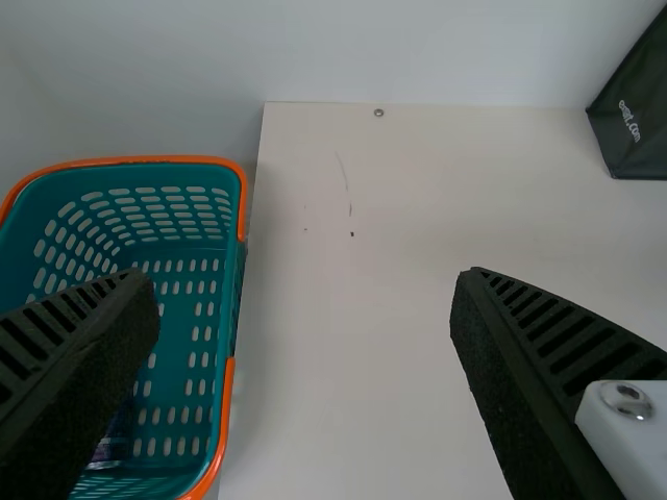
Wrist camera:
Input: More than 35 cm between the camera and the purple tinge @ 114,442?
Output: yes
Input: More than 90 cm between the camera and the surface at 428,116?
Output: no
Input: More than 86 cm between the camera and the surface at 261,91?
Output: no
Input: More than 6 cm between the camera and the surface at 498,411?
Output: yes
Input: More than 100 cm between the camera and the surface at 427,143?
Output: no
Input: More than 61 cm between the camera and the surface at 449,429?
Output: no
